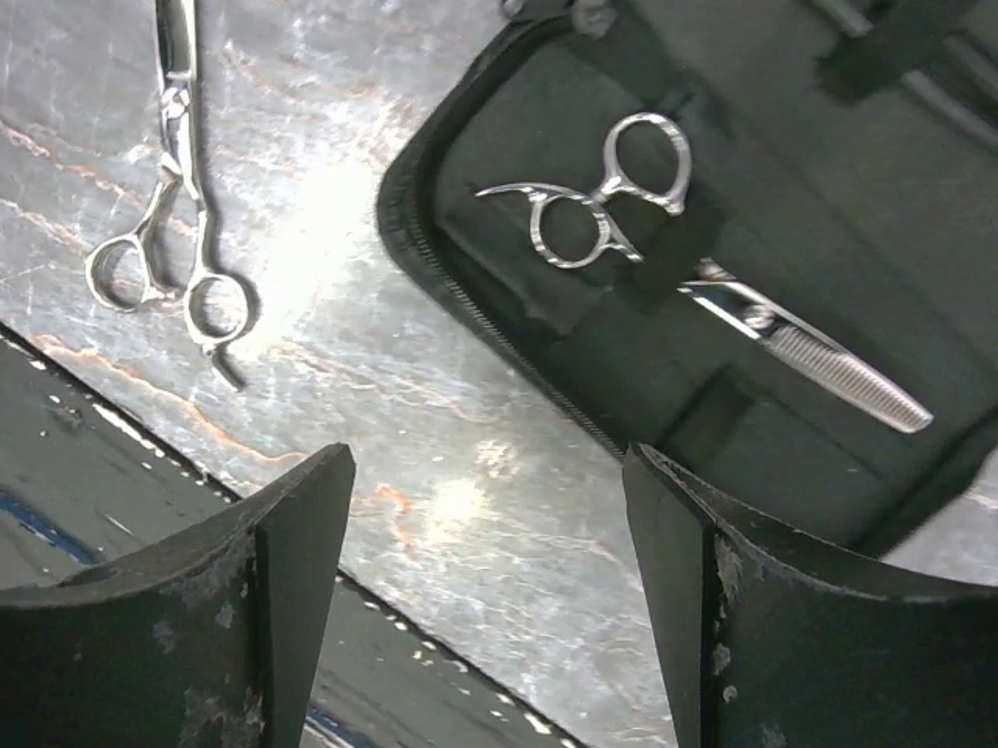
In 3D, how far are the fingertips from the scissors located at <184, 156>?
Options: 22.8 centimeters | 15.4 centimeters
15.4 centimeters
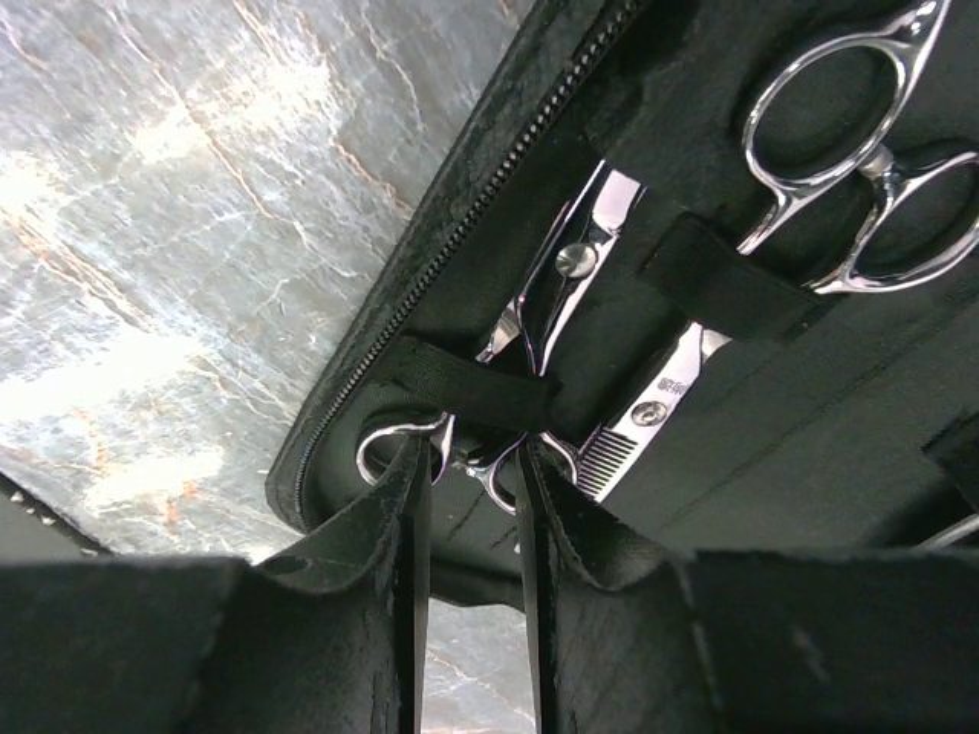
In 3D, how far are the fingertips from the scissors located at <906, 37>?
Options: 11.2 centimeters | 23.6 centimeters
11.2 centimeters
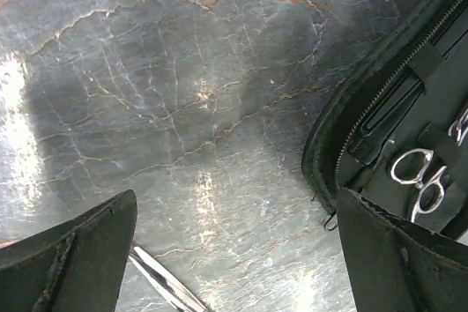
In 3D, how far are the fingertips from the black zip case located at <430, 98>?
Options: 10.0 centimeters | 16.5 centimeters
16.5 centimeters
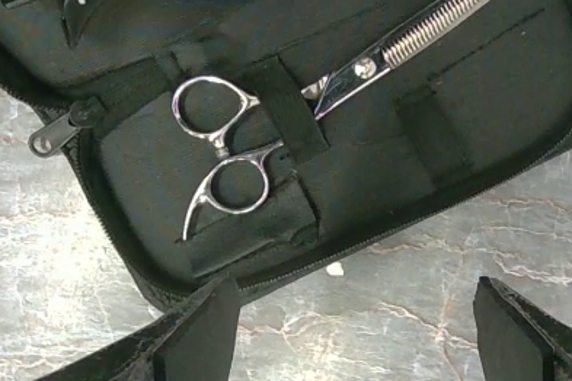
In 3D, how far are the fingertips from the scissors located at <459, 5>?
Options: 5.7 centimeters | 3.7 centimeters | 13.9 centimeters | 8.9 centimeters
13.9 centimeters
